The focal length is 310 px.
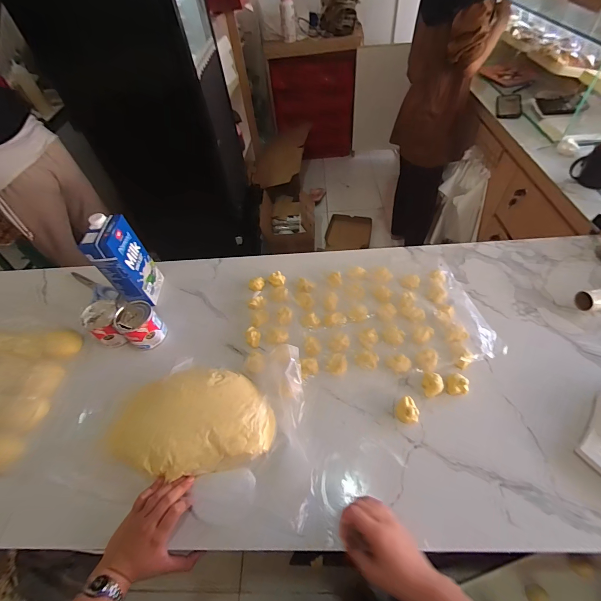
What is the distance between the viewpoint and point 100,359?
64.5 centimetres

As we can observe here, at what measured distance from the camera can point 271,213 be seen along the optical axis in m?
1.91

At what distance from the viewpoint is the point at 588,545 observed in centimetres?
39.7

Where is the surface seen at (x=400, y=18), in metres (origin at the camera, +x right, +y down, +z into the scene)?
(0.698, -1.963, 2.130)

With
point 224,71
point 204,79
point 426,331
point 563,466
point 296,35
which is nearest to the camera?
point 563,466

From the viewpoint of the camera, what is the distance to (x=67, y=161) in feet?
3.90

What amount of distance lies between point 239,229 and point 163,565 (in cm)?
137.7

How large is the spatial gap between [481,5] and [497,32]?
14.2cm

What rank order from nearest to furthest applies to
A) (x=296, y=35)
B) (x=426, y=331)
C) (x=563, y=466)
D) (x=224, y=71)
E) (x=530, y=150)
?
(x=563, y=466)
(x=426, y=331)
(x=530, y=150)
(x=224, y=71)
(x=296, y=35)

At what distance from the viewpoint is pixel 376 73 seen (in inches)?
81.33

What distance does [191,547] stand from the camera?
442 millimetres

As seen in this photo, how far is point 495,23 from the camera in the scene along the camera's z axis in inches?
39.18

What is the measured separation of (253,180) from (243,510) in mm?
1942

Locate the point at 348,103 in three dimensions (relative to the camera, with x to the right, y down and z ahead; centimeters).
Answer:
(34.8, -141.9, 219.7)

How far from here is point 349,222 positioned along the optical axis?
1.98m

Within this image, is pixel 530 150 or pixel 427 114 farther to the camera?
pixel 427 114

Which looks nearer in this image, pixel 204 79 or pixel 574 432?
pixel 574 432

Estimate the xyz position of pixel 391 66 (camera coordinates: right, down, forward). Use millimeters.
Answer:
(605, -1554, 2030)

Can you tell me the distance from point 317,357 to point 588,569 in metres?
0.64

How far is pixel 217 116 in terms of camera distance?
49.75 inches

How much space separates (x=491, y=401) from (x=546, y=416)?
8.0 centimetres

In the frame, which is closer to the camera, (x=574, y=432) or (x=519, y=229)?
(x=574, y=432)

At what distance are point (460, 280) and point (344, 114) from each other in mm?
2059
